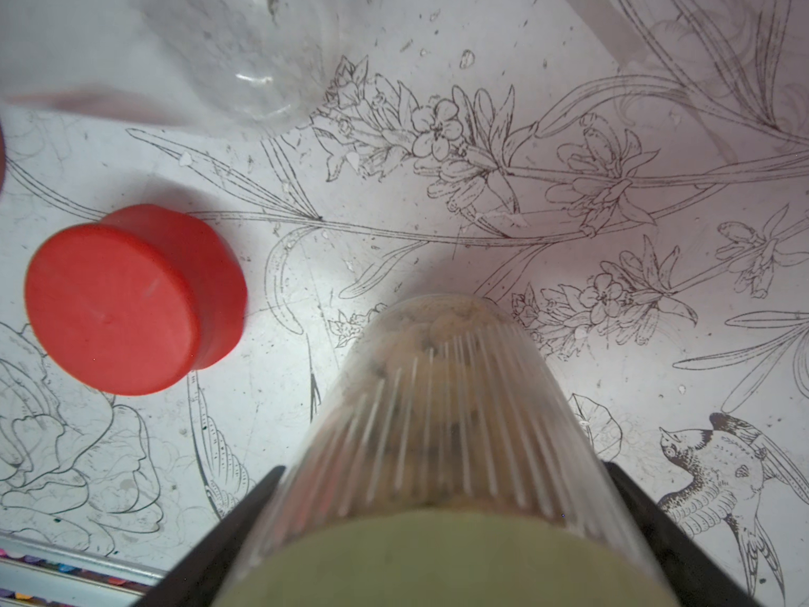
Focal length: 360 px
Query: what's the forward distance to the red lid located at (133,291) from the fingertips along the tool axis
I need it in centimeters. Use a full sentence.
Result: To be level with the red lid located at (133,291), the gripper must still advance 5.3 cm.
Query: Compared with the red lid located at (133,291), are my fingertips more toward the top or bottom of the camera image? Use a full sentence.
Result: The fingertips are closer to the bottom edge than the red lid located at (133,291).
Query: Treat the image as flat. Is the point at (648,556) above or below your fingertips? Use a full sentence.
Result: The point at (648,556) appears below the fingertips in the image.
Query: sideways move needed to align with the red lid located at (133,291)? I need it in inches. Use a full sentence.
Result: The sideways correction needed to align the end effector with the red lid located at (133,291) is 4.5 in to the left.
